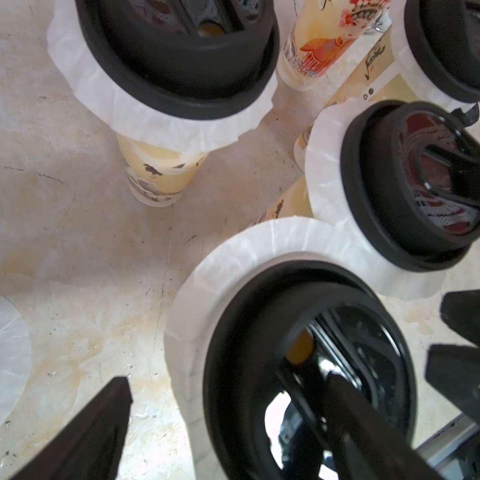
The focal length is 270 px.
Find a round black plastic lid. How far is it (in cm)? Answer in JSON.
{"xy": [305, 297], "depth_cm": 9.6}
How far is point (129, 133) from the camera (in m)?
0.109
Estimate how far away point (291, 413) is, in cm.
8.7
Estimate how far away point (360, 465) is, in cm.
7.3
